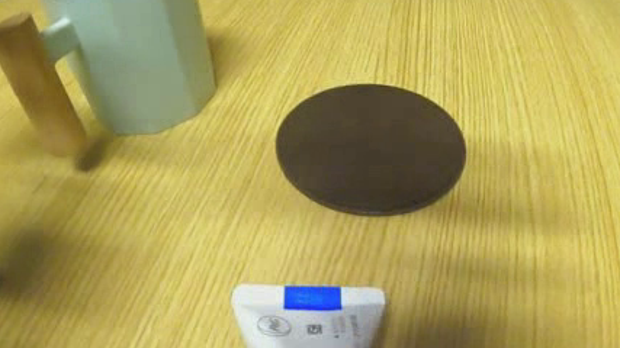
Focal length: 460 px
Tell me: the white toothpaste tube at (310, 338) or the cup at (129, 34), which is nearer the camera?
The white toothpaste tube.
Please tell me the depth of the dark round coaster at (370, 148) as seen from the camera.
20.5 cm.
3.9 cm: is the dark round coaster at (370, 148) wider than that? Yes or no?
Yes.
